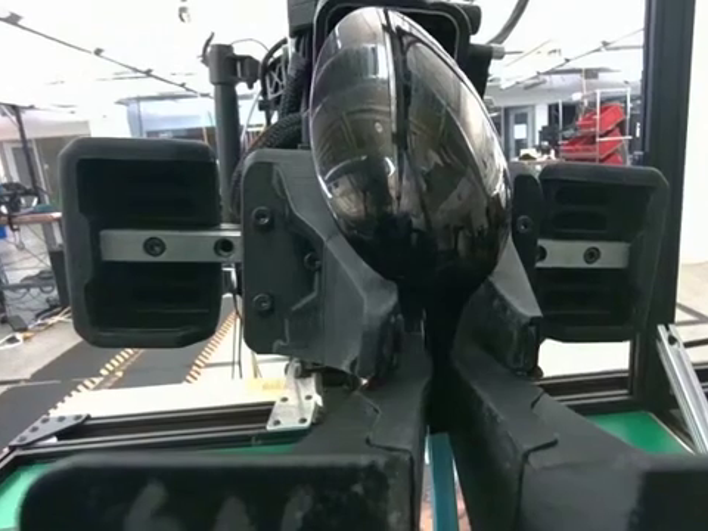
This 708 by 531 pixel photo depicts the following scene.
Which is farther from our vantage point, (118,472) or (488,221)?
(488,221)

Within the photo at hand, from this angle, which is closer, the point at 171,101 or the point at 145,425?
the point at 145,425

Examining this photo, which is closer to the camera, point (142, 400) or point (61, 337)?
point (142, 400)

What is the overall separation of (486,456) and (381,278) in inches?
2.10

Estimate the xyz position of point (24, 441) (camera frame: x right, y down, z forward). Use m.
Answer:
(-0.386, 0.207, 0.586)

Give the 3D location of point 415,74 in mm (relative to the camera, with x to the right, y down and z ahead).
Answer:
(14, -43, 107)

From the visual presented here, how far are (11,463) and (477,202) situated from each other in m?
0.651

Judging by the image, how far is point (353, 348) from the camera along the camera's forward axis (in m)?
0.106

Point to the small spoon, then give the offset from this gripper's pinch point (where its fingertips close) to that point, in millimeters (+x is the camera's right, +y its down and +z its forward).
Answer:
(401, 148), offset (-8, -46, -2)

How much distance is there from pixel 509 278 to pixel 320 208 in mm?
54

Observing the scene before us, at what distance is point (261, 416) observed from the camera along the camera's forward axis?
1.956 feet

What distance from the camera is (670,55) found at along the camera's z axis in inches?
17.72

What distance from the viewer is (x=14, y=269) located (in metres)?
4.125

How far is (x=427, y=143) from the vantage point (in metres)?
0.106

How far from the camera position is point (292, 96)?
21.7cm

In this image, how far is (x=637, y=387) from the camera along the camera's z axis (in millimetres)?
523

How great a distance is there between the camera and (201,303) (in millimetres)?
143

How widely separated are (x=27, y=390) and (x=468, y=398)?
10.334 ft
